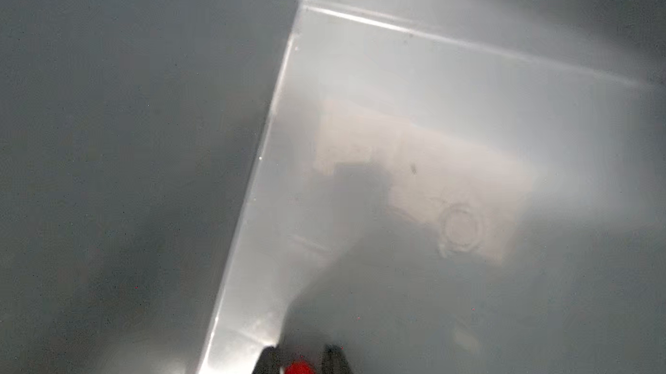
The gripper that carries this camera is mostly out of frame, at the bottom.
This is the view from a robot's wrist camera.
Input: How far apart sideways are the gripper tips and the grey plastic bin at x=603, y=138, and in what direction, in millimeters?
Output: Lining my fingers up with the grey plastic bin at x=603, y=138 takes a sideways move of 78 millimeters to the right.
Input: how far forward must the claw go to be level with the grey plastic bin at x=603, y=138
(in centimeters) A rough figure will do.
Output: To be level with the grey plastic bin at x=603, y=138, the gripper must still advance 2 centimeters.
